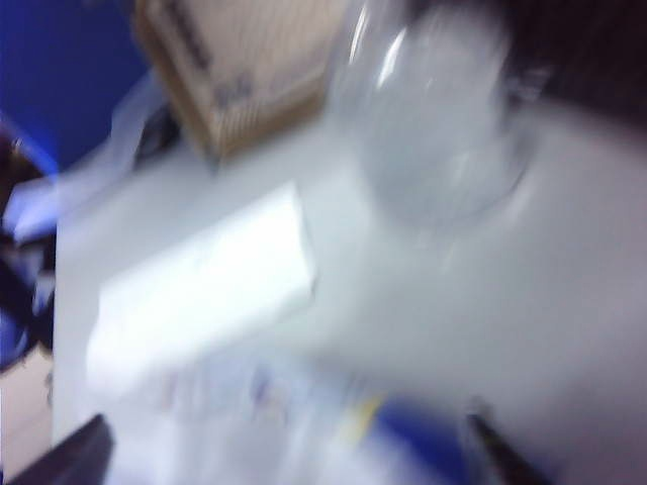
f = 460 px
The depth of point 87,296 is 0.355m.
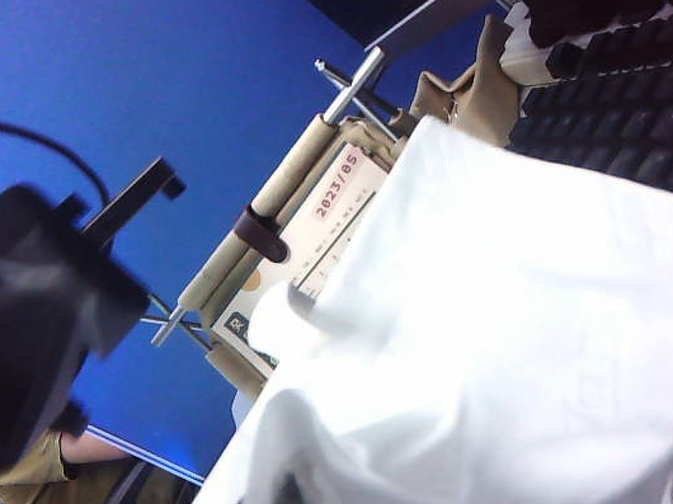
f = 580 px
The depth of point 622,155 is 0.265m.
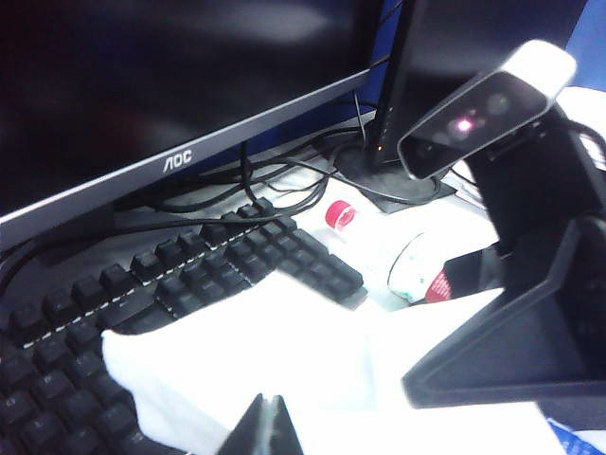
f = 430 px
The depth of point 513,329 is 0.148m.
